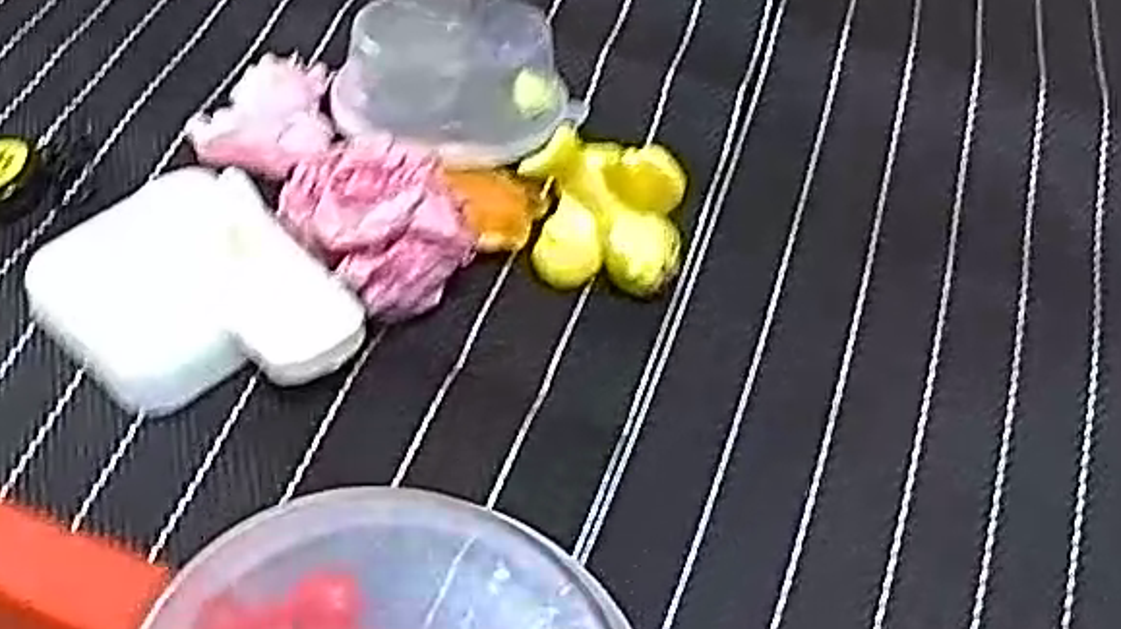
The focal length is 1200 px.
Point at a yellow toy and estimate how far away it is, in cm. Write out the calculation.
Pixel: (616, 194)
Endpoints: (592, 276), (604, 143)
Apparent span = √((604 − 592)² + (276 − 143)²) = 134 px
Real span ≈ 3.1 cm
Depth = focal length × real span ÷ apparent span = 1200 × 3.1 ÷ 134 = 27.8 cm
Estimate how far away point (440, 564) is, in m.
0.122
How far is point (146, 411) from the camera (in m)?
0.254
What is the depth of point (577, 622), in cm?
11.5
